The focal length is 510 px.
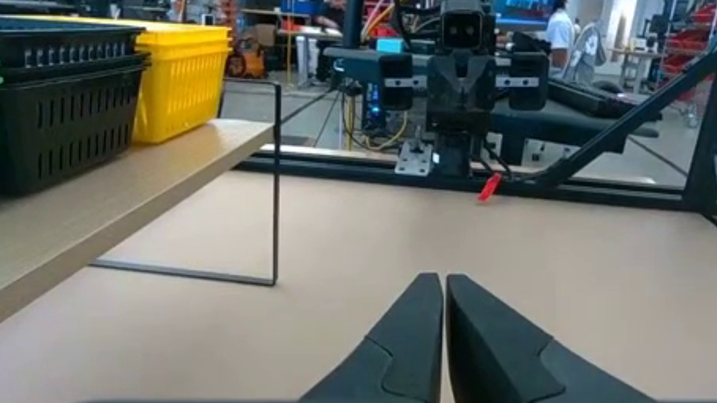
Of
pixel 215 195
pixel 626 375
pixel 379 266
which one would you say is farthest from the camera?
pixel 215 195

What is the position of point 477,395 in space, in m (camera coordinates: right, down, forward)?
(0.018, 0.030, 0.077)

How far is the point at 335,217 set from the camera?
52.6cm

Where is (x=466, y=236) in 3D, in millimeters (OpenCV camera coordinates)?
(106, 34, 493)

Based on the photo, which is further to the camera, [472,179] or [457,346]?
[472,179]

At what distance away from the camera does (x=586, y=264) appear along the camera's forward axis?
0.445m

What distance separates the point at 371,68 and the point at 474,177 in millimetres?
177

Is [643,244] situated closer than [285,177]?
Yes

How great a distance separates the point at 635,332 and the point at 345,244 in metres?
0.251

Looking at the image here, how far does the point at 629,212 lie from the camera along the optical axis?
21.59 inches

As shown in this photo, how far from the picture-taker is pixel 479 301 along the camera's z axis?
0.087 m

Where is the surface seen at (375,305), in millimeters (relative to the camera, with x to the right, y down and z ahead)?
(13, 80, 390)

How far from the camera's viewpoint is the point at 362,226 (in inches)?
20.01

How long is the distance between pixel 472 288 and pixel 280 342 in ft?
0.920

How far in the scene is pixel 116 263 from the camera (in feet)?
1.444

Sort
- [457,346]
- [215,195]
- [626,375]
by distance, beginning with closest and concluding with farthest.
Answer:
[457,346], [626,375], [215,195]

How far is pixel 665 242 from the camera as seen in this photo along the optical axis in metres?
0.484

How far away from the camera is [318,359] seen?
0.336 meters

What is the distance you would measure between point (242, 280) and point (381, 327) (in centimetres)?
35.4

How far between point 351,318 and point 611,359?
184 mm

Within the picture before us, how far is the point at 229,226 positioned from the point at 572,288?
319 mm

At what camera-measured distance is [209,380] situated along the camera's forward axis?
32.1 cm

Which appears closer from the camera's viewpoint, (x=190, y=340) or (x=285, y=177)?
(x=190, y=340)
